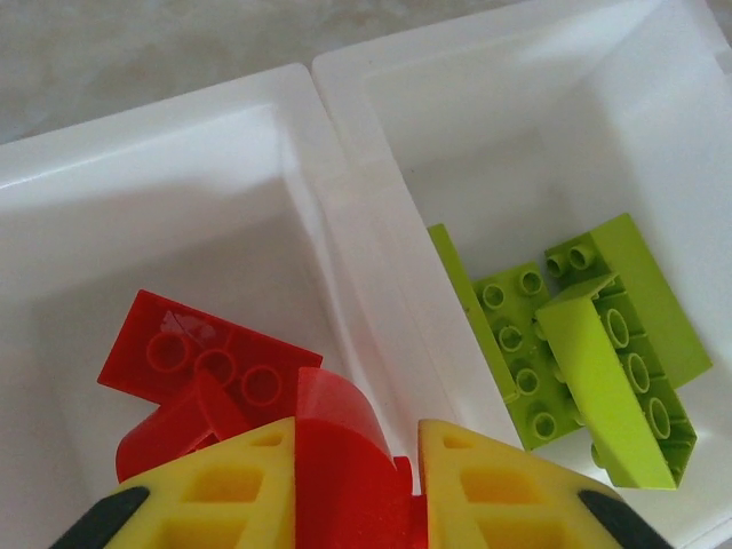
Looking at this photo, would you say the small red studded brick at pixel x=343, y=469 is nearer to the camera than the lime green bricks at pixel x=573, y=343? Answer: yes
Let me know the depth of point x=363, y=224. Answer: 0.104 m
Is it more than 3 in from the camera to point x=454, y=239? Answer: yes
